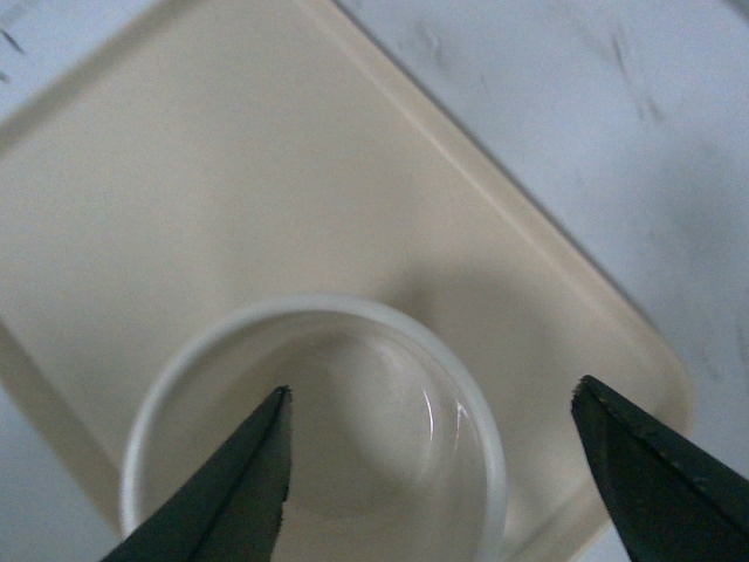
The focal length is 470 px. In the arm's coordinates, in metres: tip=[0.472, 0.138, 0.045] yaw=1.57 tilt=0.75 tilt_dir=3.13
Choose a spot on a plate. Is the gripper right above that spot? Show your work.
Plate: at (224, 176)
Where the gripper would land: (389, 392)
Error right in the picture: about -0.081 m
Error up in the picture: about 0.102 m
Picture right, in the arm's axes = (cos(yaw), sin(yaw)) = (cos(1.57), sin(1.57)) = (0.001, 1.000)
Picture up, in the arm's axes = (-sin(yaw), cos(yaw)) = (-1.000, 0.001)
Move = error right * picture right + error up * picture up = -0.081 * (0.001, 1.000) + 0.102 * (-1.000, 0.001) = (-0.102, -0.081) m
Target = tip + move = (0.472, 0.138) + (-0.102, -0.081) = (0.370, 0.057) m
Length of the move = sqrt((-0.102)^2 + (-0.081)^2) = 0.130 m
Lined up (within 0.02 m)? 0.130 >= 0.02, so no
